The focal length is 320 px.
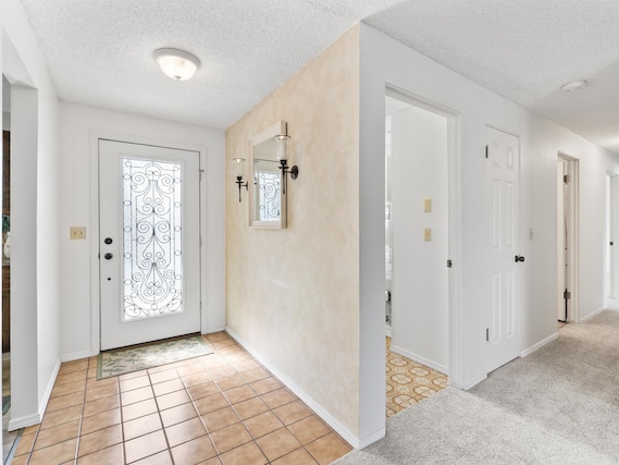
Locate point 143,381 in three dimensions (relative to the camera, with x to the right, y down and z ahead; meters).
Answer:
(-1.34, 1.20, 2.67)

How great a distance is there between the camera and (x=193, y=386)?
2.57 metres

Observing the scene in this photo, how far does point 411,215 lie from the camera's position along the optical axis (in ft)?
9.73

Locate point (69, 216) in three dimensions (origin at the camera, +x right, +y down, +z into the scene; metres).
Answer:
(-2.24, -0.15, 3.11)

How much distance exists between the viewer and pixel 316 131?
85.1 inches

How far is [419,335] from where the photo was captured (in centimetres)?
290

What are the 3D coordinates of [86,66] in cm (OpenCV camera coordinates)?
(-160, -119, 240)

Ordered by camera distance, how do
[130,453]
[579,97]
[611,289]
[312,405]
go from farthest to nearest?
[611,289] > [579,97] > [312,405] > [130,453]

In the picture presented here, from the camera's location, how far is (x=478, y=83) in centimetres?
247

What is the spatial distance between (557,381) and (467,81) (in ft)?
8.02

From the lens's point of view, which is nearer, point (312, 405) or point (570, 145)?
point (312, 405)

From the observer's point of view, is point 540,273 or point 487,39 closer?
point 487,39

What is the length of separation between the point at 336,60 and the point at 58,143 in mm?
2636

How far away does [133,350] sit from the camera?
333 cm

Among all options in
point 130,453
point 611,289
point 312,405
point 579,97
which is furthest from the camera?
point 611,289

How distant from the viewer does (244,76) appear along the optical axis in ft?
8.15

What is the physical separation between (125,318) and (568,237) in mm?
5246

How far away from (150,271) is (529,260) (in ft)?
12.5

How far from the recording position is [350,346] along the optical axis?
1.86m

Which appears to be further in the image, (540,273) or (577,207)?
(577,207)

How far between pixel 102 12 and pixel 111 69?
719mm

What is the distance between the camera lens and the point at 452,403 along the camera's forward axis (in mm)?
2198

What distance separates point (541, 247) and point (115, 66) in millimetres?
4006
